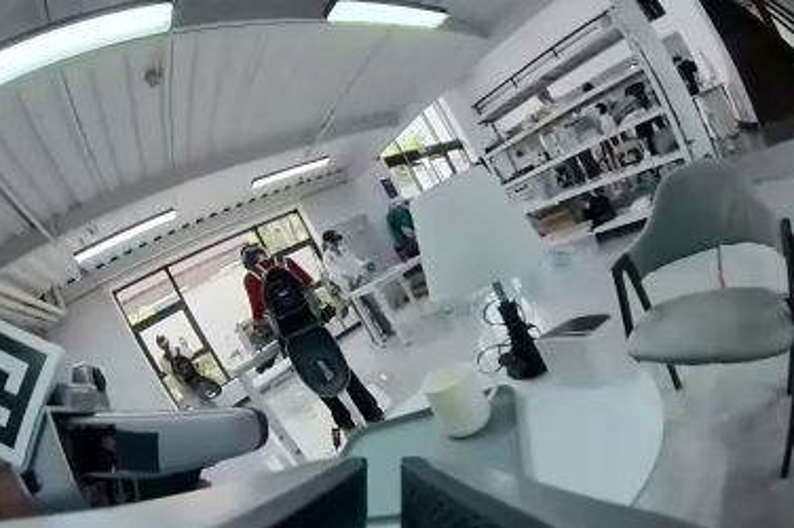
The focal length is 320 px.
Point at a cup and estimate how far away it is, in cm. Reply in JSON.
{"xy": [459, 406], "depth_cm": 44.0}
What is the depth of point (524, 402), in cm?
45.9
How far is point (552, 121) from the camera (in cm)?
273.6
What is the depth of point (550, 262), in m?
3.06
